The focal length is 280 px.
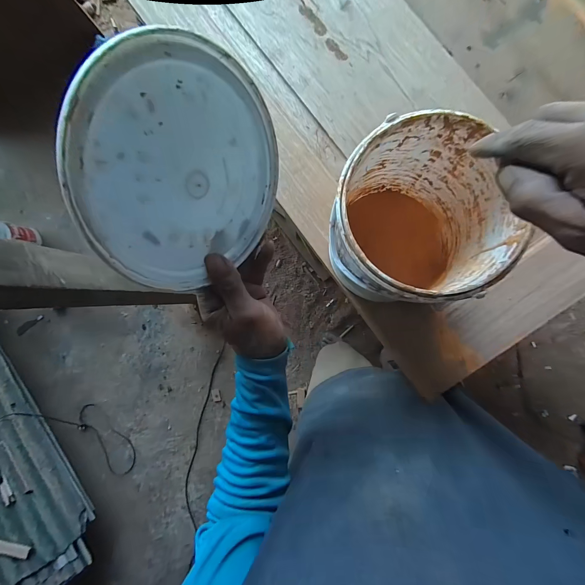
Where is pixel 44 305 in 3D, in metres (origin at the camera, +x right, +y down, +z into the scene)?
(-0.575, 0.029, 0.638)

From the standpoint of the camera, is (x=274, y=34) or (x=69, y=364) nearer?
(x=274, y=34)

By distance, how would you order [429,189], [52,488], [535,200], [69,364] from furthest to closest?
[69,364] → [52,488] → [429,189] → [535,200]

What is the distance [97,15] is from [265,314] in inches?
96.20

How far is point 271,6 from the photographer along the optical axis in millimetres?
497

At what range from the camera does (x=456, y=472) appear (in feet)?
0.853

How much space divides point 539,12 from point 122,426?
6.765ft

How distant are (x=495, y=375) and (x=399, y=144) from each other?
134.2cm

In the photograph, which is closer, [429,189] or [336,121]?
[429,189]

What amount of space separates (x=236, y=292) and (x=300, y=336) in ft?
3.626

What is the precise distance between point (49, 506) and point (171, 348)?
0.899 metres

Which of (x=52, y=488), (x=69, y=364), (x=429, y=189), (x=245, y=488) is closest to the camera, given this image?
(x=245, y=488)

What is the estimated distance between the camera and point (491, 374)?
4.109 ft

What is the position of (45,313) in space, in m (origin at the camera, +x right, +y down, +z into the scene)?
(-1.405, 0.120, 1.568)

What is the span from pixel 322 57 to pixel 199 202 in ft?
1.444

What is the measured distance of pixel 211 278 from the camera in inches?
10.18

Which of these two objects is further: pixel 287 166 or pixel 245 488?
pixel 287 166

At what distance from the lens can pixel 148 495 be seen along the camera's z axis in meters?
1.464

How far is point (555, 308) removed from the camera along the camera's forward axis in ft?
1.374

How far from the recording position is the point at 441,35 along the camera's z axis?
46.7 centimetres

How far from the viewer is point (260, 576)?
0.220 meters

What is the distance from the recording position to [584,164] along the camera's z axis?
0.146 metres

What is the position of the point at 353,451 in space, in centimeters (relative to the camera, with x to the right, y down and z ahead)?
(7.3, 18.9, 32.7)
